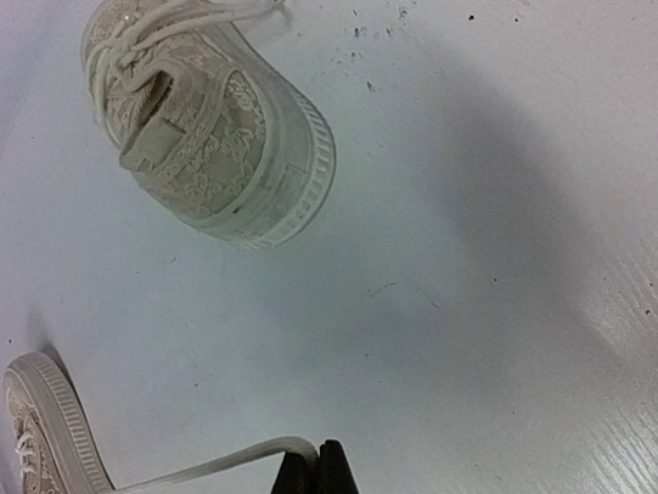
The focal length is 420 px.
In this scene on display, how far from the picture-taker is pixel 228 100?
15.6cm

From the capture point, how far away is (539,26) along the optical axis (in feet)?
0.489

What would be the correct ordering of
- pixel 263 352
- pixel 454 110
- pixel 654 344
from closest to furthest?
1. pixel 654 344
2. pixel 454 110
3. pixel 263 352

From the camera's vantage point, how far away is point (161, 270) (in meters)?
0.256

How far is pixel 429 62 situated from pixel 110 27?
21.2 centimetres

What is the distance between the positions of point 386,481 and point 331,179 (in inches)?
5.67

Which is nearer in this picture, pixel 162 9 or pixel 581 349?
pixel 581 349

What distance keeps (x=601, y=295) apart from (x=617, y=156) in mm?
54

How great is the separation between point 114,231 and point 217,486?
195 mm

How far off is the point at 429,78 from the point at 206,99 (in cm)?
9.8

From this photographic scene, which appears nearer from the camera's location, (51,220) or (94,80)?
(94,80)

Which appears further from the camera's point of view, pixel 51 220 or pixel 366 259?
pixel 51 220

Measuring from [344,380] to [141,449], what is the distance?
0.186m

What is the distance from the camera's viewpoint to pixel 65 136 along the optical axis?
0.354m

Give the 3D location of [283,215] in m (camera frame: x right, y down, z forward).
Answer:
(-0.020, -0.014, 0.184)

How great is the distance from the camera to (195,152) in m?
0.143

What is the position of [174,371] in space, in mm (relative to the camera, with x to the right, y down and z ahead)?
(-97, 79, 245)

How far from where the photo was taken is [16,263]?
1.338ft

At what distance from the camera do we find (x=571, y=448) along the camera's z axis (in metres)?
0.135

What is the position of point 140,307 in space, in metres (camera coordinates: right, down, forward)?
(-0.129, 0.042, 0.266)

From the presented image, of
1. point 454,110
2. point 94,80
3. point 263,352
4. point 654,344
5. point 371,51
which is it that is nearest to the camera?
point 654,344

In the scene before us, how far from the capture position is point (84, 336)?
30.8cm

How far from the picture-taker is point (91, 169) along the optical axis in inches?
12.40
